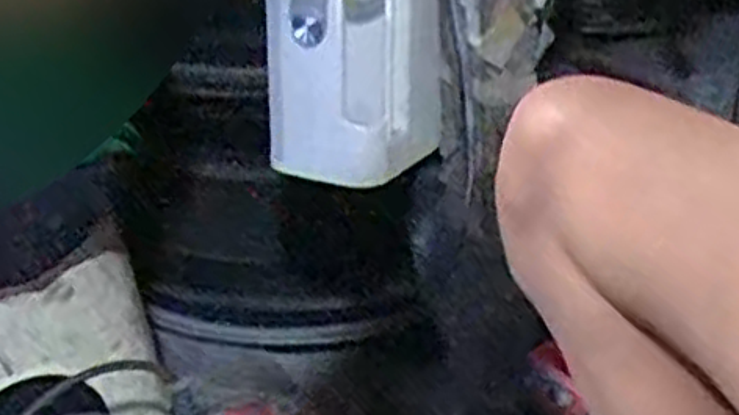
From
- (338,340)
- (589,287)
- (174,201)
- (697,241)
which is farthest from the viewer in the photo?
(338,340)

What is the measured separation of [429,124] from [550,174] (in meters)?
0.248

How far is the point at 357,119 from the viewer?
0.699m

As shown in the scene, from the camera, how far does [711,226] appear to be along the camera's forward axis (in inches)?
18.71

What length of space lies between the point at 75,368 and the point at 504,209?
41.8cm

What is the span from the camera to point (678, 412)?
50.3 centimetres

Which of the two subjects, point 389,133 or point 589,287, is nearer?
point 589,287

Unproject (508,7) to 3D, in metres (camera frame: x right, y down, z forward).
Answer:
(0.100, -0.145, 0.708)

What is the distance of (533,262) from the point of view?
55.9 cm

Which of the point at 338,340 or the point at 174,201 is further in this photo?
the point at 338,340

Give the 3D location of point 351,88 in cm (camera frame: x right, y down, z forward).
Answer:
(-1.3, -8.4, 69.4)

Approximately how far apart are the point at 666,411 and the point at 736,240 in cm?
10.0

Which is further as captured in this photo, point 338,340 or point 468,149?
point 338,340

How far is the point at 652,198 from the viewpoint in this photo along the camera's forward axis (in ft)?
1.622

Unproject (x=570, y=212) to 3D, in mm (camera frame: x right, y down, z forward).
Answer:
(106, 3, 517)

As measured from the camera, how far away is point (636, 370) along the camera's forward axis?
0.513 metres

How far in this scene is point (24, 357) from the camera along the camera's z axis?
776 millimetres

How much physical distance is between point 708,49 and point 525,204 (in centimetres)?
32.8

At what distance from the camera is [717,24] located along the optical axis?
2.564 feet

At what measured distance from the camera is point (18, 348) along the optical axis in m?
0.770

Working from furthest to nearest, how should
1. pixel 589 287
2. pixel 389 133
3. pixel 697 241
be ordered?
pixel 389 133 > pixel 589 287 > pixel 697 241

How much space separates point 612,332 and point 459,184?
0.270 meters

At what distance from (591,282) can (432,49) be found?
28.1 cm
